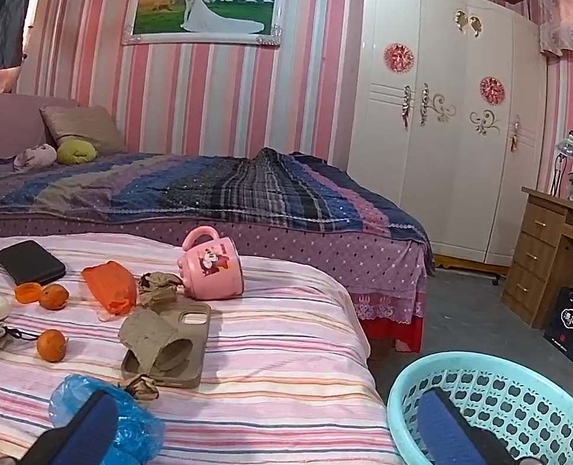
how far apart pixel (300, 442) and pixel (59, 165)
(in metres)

Roughly 2.03 m in a straight line.

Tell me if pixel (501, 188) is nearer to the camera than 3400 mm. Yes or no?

yes

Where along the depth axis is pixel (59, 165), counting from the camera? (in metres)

Maybe 1.73 m.

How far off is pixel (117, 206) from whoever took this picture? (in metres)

Maybe 1.02 m.

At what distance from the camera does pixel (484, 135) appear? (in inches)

92 in or so.

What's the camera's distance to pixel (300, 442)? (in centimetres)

24 cm.

